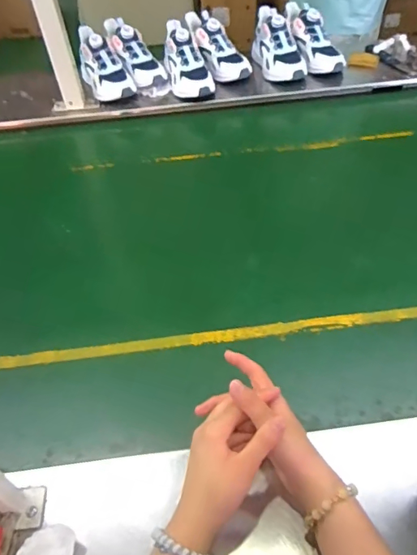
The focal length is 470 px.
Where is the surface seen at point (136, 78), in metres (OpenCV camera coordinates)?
(-0.161, -0.449, 1.092)

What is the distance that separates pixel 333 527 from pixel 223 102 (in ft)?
3.153

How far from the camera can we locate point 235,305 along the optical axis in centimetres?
72.9

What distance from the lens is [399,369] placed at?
0.584 metres

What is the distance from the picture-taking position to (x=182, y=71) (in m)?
1.068

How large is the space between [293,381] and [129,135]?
79.1 centimetres

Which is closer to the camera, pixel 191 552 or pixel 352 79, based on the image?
pixel 191 552

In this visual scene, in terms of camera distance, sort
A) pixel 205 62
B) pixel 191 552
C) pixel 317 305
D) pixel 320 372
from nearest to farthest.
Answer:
pixel 191 552 < pixel 320 372 < pixel 317 305 < pixel 205 62

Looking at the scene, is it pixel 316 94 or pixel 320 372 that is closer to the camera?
pixel 320 372

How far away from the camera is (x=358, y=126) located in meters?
1.104

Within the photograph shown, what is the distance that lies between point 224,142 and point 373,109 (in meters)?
0.355

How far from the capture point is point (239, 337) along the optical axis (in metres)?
0.639

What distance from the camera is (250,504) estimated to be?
1.508ft

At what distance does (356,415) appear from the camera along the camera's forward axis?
0.543m

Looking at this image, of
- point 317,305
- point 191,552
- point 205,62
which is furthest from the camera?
point 205,62

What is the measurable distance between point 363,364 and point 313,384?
0.236 feet

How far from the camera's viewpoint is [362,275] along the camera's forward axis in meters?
0.731

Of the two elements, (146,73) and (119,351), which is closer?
(119,351)

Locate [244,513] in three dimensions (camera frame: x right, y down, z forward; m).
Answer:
(0.036, 0.236, 0.455)

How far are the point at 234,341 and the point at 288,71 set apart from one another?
2.362 ft

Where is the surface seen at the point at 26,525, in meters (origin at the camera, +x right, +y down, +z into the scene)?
(-0.181, 0.248, 0.464)

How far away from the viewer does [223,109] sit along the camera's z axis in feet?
3.699

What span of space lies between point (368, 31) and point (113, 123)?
29.09 inches
